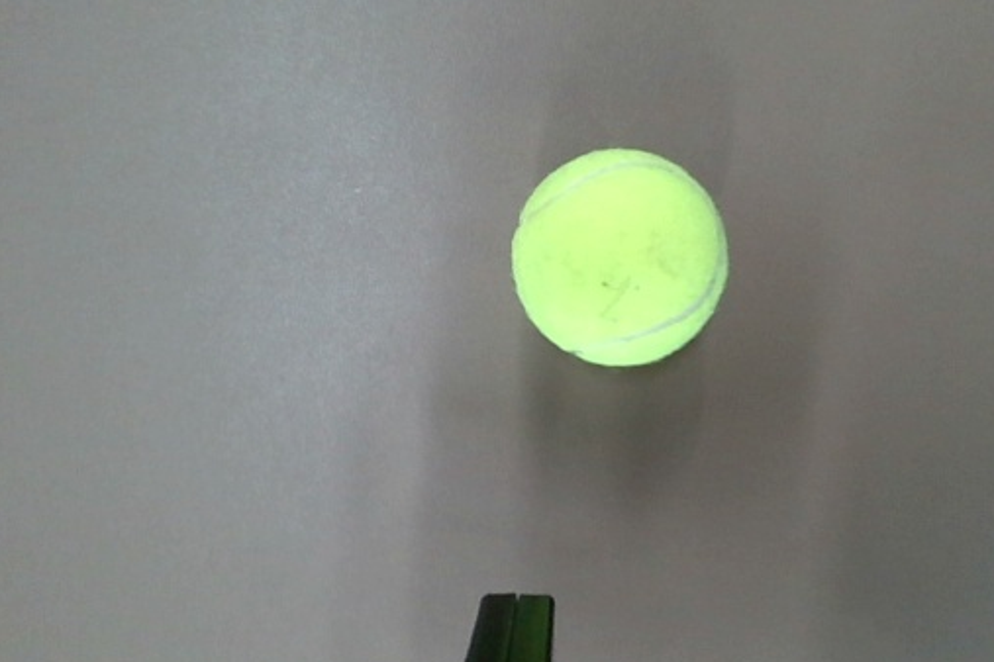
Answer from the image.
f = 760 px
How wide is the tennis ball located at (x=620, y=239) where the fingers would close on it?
2.5 in
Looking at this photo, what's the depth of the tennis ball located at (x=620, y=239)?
8.3 in
